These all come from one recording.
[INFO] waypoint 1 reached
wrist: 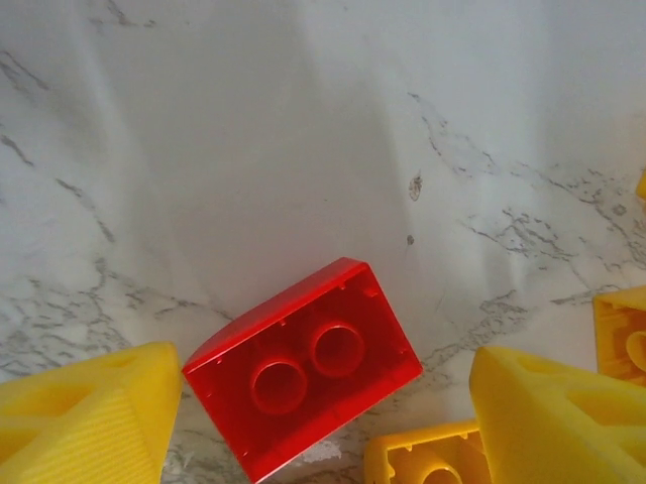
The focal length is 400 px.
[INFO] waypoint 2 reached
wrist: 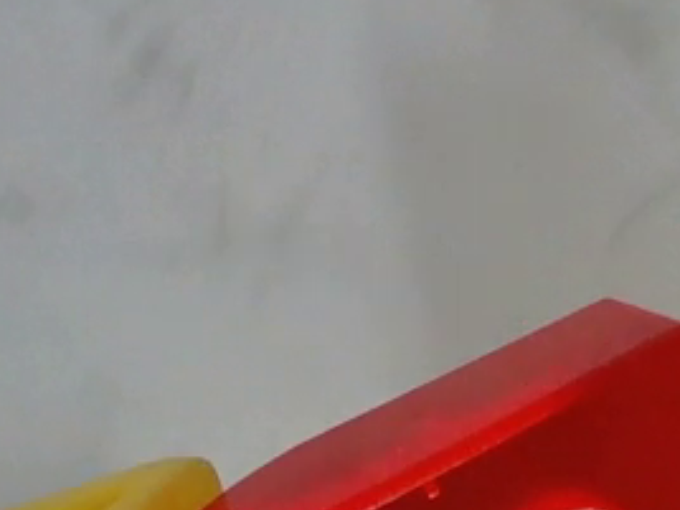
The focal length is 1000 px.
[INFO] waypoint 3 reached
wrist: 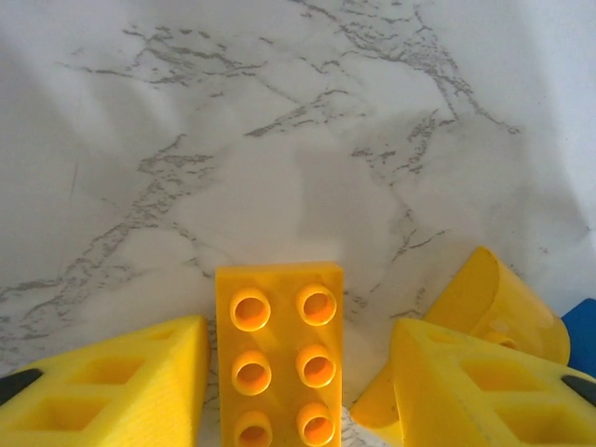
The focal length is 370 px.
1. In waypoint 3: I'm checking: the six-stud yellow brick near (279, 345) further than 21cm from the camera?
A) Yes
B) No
B)
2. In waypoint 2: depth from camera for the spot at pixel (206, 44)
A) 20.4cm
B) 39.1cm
A)
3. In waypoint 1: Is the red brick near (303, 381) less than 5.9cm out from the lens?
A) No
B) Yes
A)
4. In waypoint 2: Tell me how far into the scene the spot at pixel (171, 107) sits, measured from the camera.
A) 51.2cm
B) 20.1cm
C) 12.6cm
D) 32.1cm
B)
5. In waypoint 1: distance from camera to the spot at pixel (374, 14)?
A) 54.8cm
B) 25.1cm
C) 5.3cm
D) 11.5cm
D)
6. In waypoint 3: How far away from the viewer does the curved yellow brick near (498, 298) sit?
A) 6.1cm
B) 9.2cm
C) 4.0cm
B)
